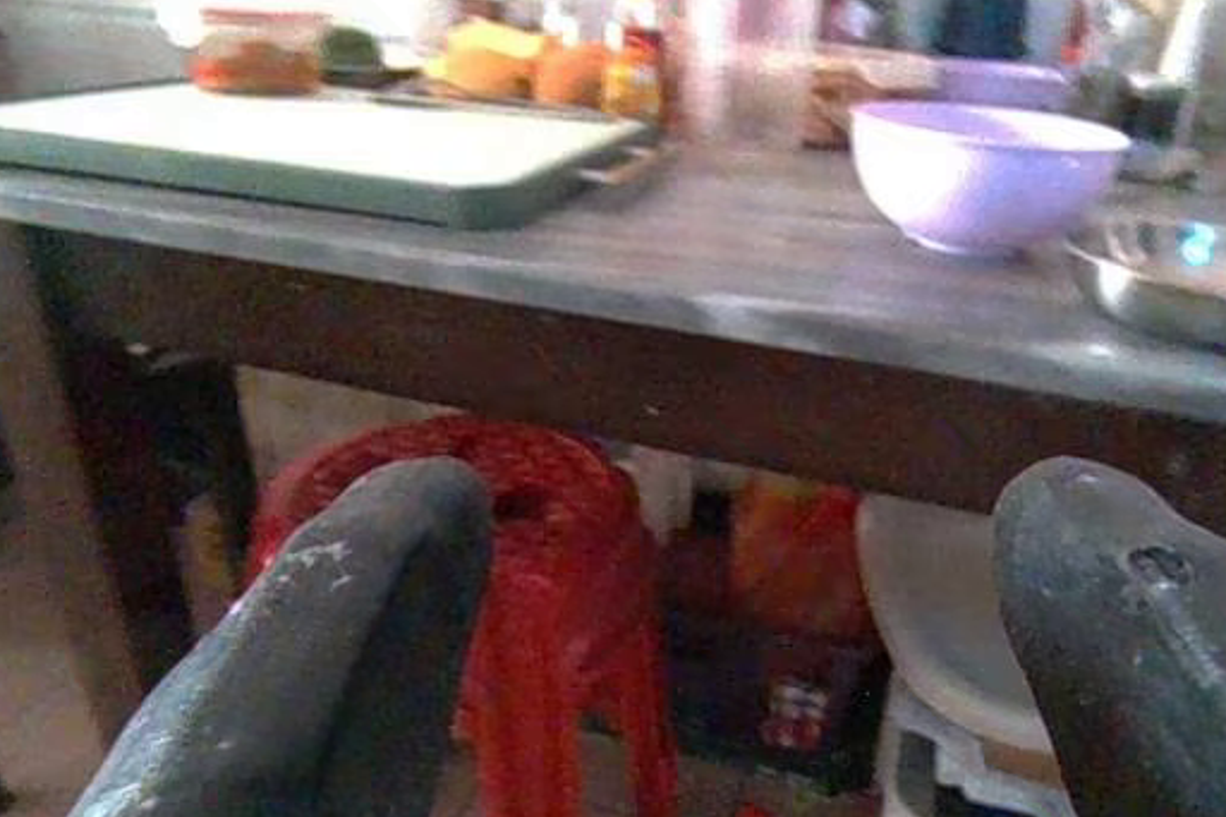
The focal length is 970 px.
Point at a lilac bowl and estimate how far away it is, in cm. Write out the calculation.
Pixel: (973, 180)
Edge pixels: (858, 171), (1104, 189)
Apparent size = √((1104 - 858)² + (189 - 171)²) = 247 px
Real size ≈ 11.8 cm
Distance = focal length × real size / apparent size = 970 × 11.8 / 247 = 46.3 cm
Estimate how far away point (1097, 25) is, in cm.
84.3
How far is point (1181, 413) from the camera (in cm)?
37.0
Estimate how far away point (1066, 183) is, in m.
0.455
